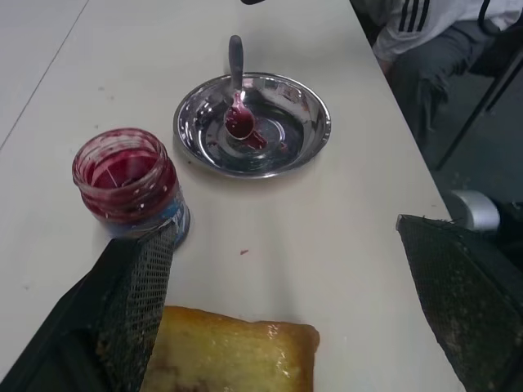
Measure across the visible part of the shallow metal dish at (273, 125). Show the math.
Real span ~ 14.1 cm
Endpoints: (173, 125), (330, 125)
Span in pixels = 330 - 173 = 157 px
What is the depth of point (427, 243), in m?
0.09
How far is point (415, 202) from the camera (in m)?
0.27
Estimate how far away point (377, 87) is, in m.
0.37
